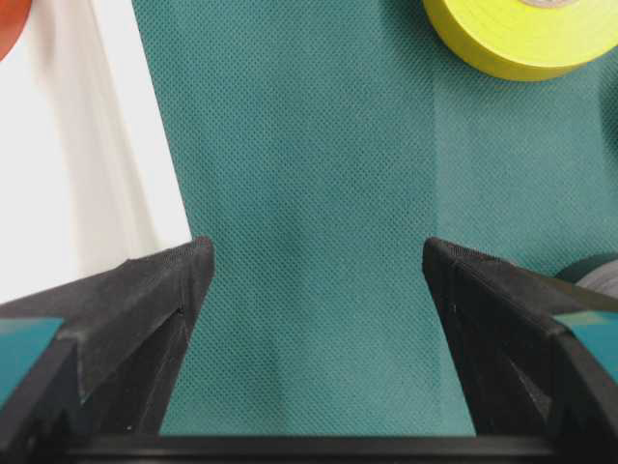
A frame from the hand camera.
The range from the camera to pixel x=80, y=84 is 201mm.
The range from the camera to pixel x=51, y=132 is 200mm.
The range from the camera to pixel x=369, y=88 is 208mm.
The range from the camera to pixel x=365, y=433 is 206mm.
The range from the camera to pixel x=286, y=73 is 207mm.
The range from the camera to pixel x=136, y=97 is 165mm.
